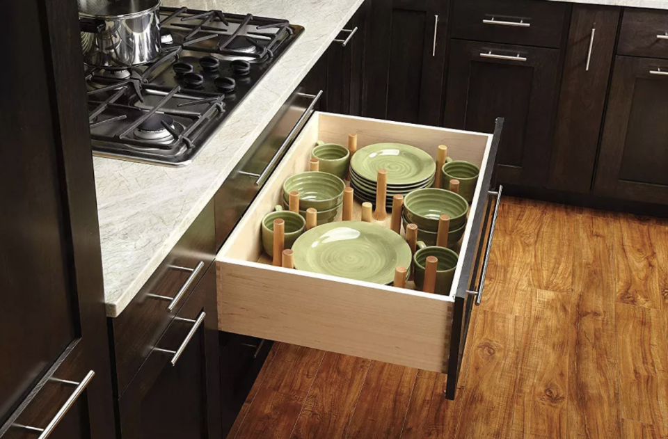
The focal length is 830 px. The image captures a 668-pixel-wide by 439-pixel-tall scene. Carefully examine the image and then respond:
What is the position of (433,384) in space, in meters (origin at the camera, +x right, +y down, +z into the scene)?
(0.29, 0.48, 2.39)

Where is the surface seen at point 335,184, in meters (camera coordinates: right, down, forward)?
(0.00, -0.09, 2.06)

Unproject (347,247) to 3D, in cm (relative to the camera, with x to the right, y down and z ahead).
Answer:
(3, 6, 187)

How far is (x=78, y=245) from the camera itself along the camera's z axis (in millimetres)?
1046

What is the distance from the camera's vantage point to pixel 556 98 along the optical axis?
10.1 feet

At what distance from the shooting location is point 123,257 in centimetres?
133

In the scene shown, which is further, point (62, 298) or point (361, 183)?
point (361, 183)

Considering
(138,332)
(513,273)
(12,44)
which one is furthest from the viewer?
(513,273)

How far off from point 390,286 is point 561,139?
183 cm

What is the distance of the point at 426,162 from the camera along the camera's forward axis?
7.06ft

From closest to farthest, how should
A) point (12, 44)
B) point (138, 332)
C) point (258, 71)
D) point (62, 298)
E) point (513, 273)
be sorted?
point (12, 44)
point (62, 298)
point (138, 332)
point (258, 71)
point (513, 273)

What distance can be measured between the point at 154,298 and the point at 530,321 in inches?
60.7

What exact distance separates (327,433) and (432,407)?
1.02 ft

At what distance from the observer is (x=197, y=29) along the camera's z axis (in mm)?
2307

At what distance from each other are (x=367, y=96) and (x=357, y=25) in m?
0.44

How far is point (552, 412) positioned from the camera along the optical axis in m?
2.28

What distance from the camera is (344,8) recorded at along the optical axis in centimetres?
257

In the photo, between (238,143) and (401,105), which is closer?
(238,143)

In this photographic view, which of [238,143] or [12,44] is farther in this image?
[238,143]

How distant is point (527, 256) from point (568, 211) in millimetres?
421

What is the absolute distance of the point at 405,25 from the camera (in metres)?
3.11

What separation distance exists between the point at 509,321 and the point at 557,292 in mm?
249

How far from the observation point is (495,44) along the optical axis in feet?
9.95
